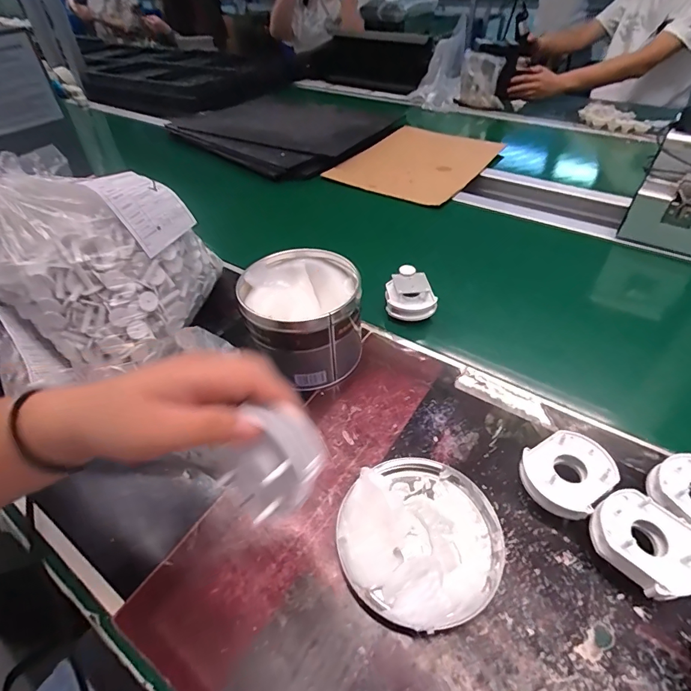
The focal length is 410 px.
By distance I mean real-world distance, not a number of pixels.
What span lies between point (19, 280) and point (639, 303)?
0.907 metres

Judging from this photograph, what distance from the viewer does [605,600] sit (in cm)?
29.9

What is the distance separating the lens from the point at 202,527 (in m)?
0.346

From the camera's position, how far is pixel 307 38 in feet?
6.371

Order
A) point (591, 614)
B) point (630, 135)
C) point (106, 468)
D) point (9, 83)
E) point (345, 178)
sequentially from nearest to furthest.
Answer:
point (591, 614), point (106, 468), point (9, 83), point (345, 178), point (630, 135)

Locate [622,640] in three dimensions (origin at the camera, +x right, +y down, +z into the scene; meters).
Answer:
(0.190, 0.203, 0.280)

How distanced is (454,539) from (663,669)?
148 millimetres

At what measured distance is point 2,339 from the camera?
1.417 ft

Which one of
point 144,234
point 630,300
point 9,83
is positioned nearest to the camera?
point 144,234

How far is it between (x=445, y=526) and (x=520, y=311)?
0.717 meters

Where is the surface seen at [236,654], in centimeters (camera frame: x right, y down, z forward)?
(-7.5, 21.3, 28.1)

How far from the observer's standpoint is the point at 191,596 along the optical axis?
30.9 cm

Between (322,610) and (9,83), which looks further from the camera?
(9,83)

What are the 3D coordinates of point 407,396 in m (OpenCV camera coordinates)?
(0.067, 0.055, 0.440)

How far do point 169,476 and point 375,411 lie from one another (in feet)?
0.686

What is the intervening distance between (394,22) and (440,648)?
61.85 inches

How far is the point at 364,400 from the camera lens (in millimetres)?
437

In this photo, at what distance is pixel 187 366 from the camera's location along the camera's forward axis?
22.8cm

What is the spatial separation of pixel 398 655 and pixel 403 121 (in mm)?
1151

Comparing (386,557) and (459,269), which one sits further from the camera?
(459,269)

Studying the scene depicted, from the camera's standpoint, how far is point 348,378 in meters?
0.464

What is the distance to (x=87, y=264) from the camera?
0.391 meters

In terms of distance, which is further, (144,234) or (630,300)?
(630,300)
